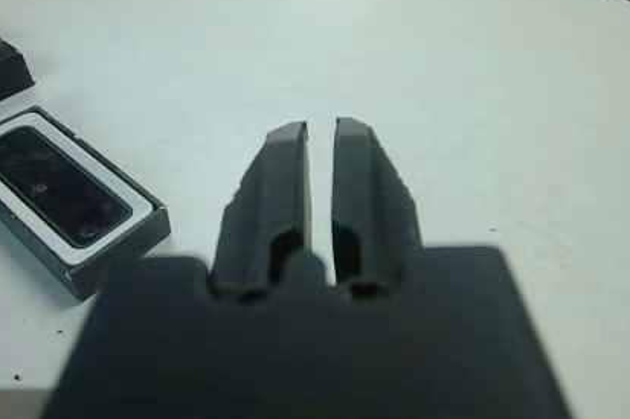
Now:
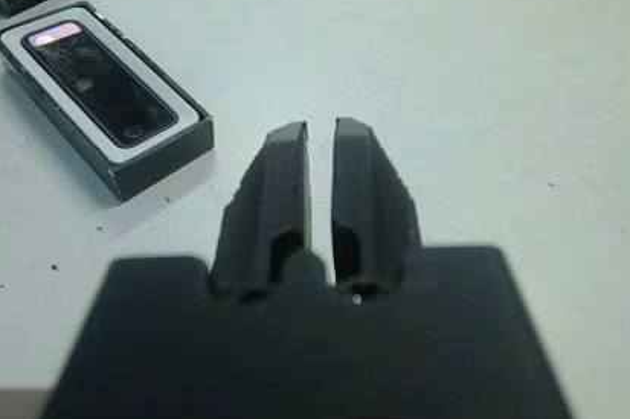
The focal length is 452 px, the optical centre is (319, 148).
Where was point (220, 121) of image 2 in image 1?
[174, 208]
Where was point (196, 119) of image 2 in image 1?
[149, 210]
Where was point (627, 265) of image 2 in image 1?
[572, 300]
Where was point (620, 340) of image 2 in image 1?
[572, 375]
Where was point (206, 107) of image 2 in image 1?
[159, 196]
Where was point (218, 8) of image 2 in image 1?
[169, 94]
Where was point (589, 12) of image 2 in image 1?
[515, 60]
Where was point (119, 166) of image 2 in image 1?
[76, 268]
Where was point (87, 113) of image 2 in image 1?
[42, 217]
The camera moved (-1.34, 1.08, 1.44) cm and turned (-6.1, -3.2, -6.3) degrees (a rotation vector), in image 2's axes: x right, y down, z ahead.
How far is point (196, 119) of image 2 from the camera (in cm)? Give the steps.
Same point in image 1: (149, 210)
Lens distortion: small
Without the rotation = (149, 210) rotated by (6.1, 3.2, 6.3) degrees = (175, 144)
Parallax in y = 144 - 119 = 25 px
Pixels from centre = 144 - 148 = -4 px
Depth = (focal length * move down - pixels from centre * move ahead) / parallax = (452 * 1.08 - (-4) * 1.44) / 25 = (488.16 - (-5.76)) / 25 = 493.92 / 25 = 19.8 cm
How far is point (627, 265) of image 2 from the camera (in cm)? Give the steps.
Same point in image 1: (572, 300)
Lens distortion: small
Without the rotation = (572, 300) rotated by (6.1, 3.2, 6.3) degrees = (581, 280)
Parallax in x = 581 - 627 = -46 px
Pixels from centre = 581 - 319 = 262 px
Depth = (focal length * move right - pixels from centre * move ahead) / parallax = (452 * (-1.34) - 262 * 1.44) / (-46) = (-605.68 - 377.28) / (-46) = -982.96 / (-46) = 21.4 cm
